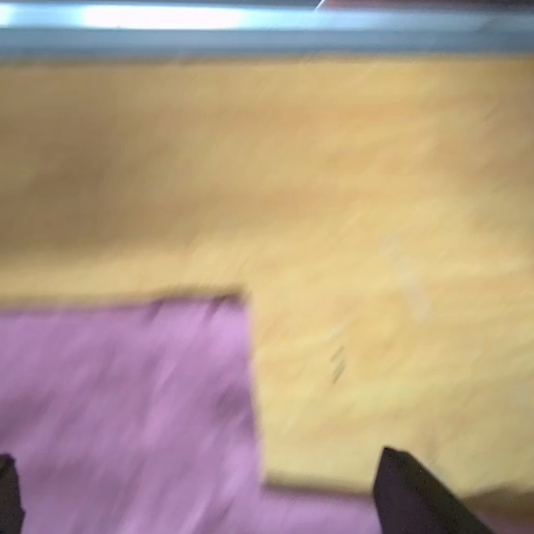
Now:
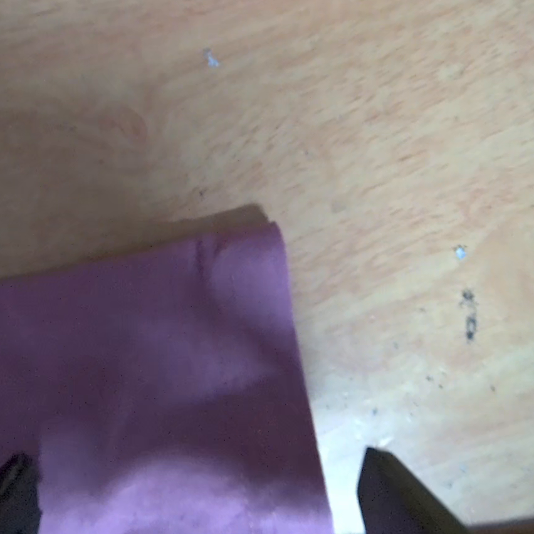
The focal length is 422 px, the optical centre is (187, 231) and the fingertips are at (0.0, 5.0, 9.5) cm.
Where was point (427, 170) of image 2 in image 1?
[317, 288]
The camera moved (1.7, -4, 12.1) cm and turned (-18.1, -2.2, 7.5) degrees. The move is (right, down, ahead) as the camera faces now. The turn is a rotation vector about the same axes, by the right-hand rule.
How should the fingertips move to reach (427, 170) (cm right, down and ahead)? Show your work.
Match in image 1: (317, 288)
Lens distortion: small
Without the rotation = (317, 288) rotated by (18.1, 2.2, -7.5) degrees = (335, 134)
Disparity in x = 335 − 427 = -92 px
Pixels from centre = 335 − 187 = 148 px
Depth = (focal length × move right − pixels from centre × move ahead) / disparity = (422 × 1.7 − 148 × 12.1) / (-92) = (717.4 − 1790.8) / (-92) = -1073.4 / (-92) = 11.7 cm
Right of the camera = (x − centre x) × depth / focal length = (427 − 187) × 11.7 / 422 = 6.7 cm
Down from the camera = (y − centre y) × depth / focal length = (170 − 231) × 11.7 / 422 = -1.7 cm
Offset = (right, down, depth) − fingertips = (6.7, -1.7, 11.7) − (0.0, 5.0, 9.5) = (6.7, -6.7, 2.2) cm
If I closed now, would that point be between the fingertips? no
